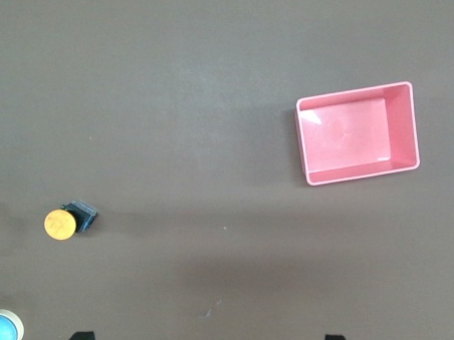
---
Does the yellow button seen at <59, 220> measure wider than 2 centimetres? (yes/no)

Yes.

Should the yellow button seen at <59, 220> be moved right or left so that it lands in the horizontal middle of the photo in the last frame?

Right.

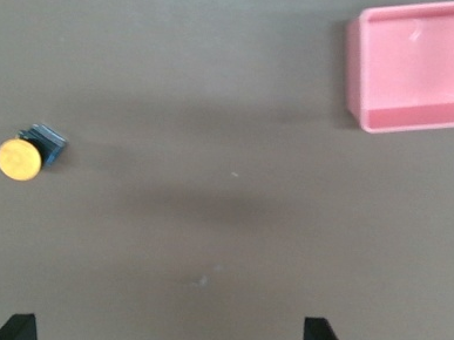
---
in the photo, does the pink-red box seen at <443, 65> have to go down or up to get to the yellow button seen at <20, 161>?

Down.

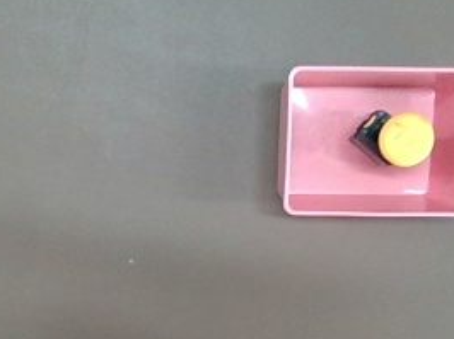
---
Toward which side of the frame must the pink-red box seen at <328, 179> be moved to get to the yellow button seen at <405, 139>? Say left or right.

Right.

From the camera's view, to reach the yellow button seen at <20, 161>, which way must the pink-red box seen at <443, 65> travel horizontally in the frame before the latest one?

Left.

